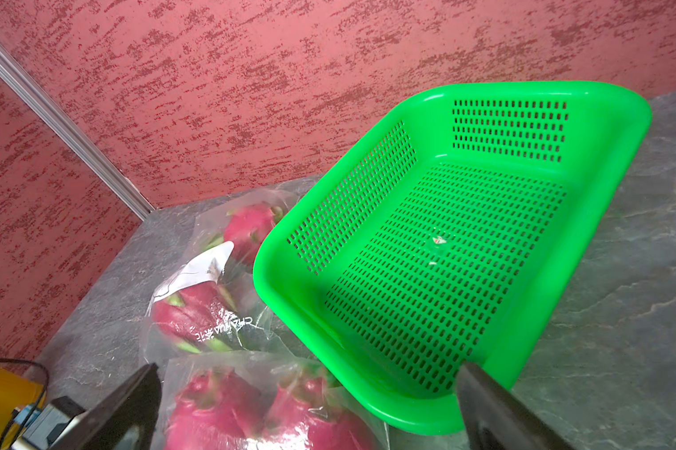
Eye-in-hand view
<question>Figure out the distance from the fingertips to the bagged fruit seen at (278, 439). [metres]</question>
<answer>0.182 meters</answer>
